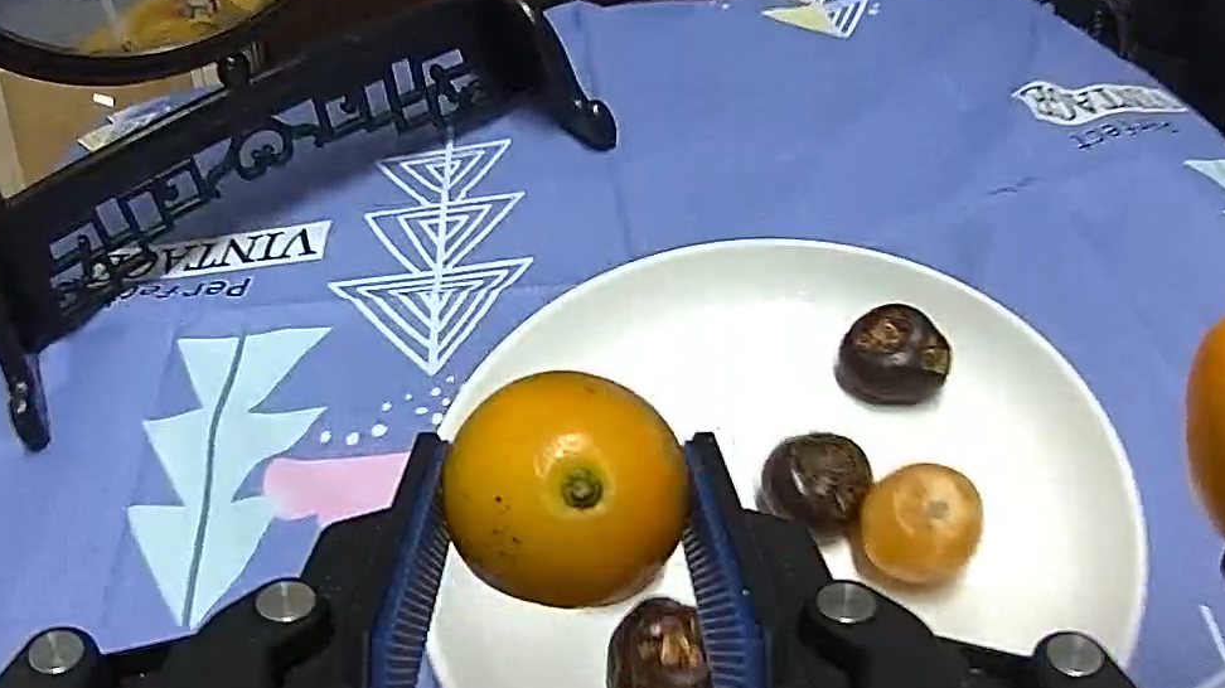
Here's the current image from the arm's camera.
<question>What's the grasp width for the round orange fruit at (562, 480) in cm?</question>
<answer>3.4</answer>
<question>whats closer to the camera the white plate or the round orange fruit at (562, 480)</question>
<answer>round orange fruit</answer>
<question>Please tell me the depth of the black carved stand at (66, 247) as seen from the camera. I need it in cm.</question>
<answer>37.6</answer>
